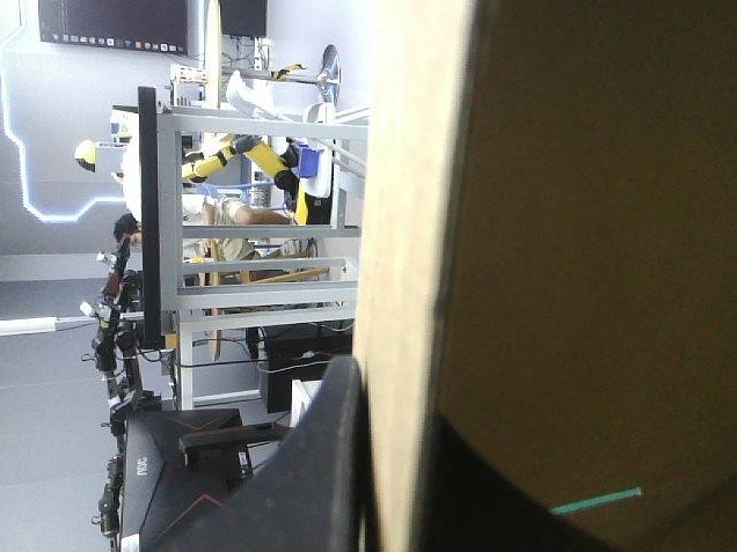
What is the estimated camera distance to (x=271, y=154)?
2943 mm

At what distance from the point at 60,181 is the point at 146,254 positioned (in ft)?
11.439

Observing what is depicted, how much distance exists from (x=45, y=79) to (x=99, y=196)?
3.060ft

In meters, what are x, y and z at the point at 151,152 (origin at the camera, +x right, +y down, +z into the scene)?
(-0.569, -0.326, 1.490)

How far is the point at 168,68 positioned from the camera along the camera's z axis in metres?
4.465

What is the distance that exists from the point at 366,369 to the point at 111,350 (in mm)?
2144

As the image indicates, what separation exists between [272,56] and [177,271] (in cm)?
352.0

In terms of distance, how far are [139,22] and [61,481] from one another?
3.319 meters

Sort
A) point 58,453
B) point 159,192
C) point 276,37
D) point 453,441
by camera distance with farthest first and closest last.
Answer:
point 276,37 > point 58,453 > point 159,192 > point 453,441

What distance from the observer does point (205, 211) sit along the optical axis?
3423mm

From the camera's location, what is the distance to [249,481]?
75 mm

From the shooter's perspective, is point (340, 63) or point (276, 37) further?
point (276, 37)

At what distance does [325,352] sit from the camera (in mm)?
2300

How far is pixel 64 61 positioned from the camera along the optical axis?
4.243 metres

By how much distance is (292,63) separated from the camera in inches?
161.88

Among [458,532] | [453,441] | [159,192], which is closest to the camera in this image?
[458,532]

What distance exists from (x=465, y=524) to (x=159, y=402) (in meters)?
2.356

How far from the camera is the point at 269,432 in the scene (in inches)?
74.00

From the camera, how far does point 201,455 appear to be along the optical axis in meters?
1.827

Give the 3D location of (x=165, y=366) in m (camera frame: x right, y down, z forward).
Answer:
(-0.817, 0.362, 2.330)

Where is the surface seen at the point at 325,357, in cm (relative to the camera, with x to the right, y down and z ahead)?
(-17.2, 32.1, 228.8)

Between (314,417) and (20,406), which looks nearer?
(314,417)

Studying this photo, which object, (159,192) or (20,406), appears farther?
(20,406)
